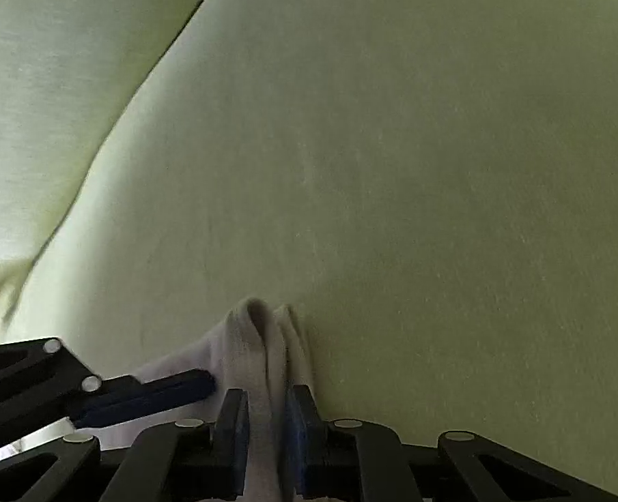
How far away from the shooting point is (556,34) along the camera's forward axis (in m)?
0.144

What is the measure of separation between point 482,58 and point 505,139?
0.034 m

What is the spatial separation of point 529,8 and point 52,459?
0.188 metres

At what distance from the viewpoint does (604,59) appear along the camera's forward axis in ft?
0.429

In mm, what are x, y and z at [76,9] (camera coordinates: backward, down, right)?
(-307, -175, -159)

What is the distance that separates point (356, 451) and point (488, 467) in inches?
0.98

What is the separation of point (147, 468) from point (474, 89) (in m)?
0.156

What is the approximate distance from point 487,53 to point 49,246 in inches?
20.67

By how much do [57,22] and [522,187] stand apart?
1.074 ft

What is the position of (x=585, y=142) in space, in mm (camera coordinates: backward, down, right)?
(-134, -33, 83)

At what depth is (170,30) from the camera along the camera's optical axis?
349 mm

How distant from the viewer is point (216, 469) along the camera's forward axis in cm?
8.6

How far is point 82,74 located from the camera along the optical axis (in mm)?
355

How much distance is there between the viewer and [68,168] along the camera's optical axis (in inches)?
17.36

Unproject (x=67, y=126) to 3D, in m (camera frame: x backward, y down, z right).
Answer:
(-0.397, -0.110, -0.204)

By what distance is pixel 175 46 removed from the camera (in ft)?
1.200

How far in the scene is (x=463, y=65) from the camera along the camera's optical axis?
172mm

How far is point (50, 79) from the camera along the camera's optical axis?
13.73 inches
